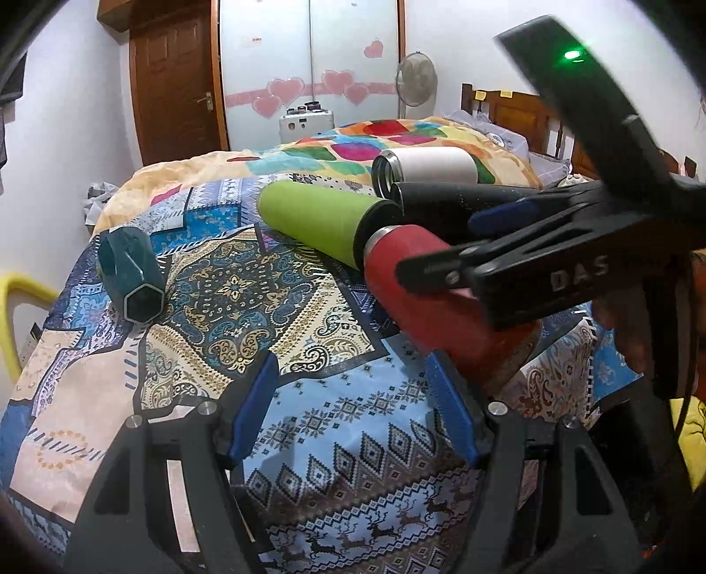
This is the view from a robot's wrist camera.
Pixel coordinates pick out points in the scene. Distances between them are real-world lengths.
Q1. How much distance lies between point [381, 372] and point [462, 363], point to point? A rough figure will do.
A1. Just about 2 inches.

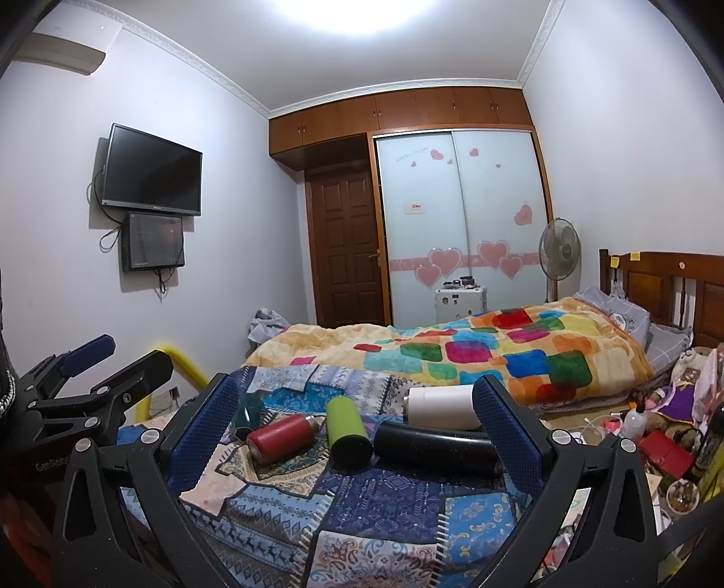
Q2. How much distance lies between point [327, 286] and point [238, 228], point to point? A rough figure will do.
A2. Just about 54 inches.

